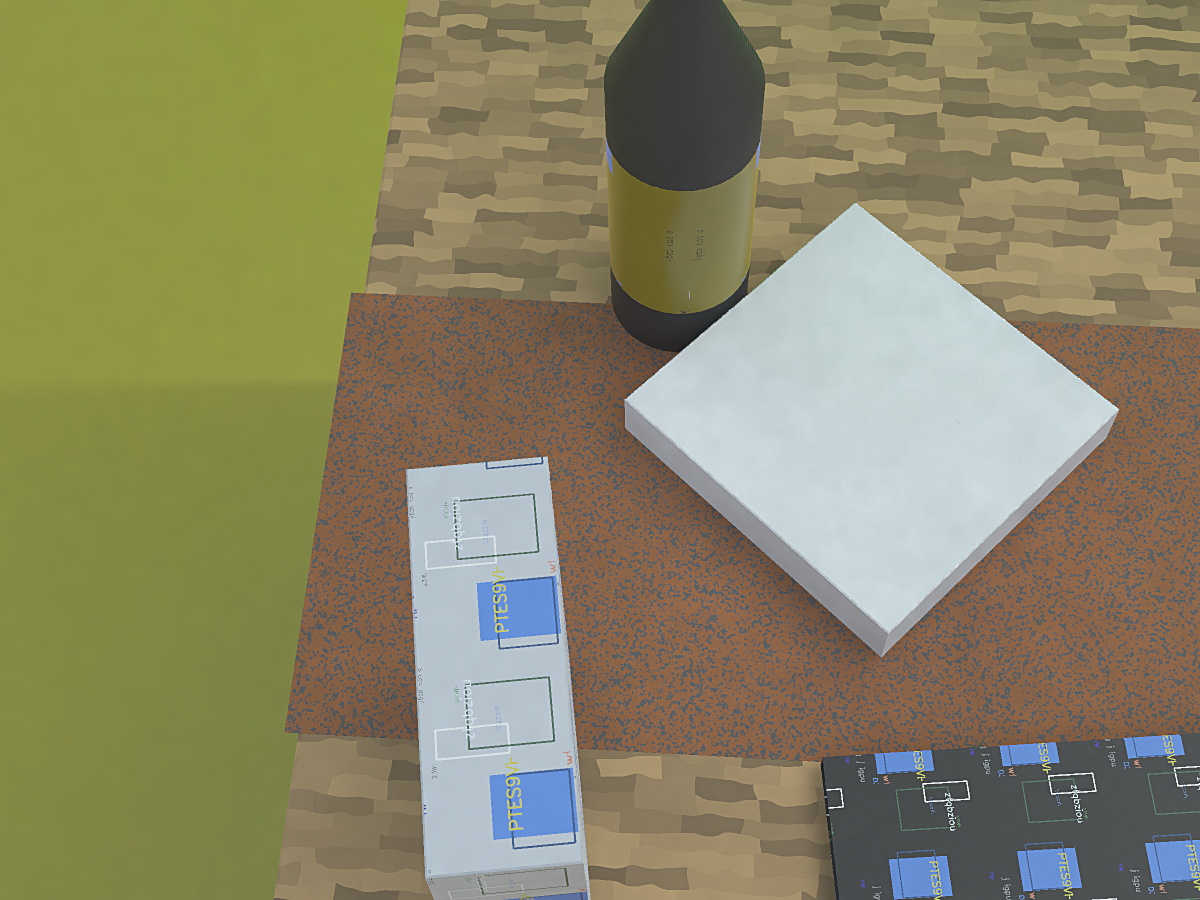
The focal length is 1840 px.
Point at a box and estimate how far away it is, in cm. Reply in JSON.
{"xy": [494, 686], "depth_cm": 68.5}
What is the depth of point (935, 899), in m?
0.855
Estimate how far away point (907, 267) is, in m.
0.994
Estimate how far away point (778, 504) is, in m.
0.930
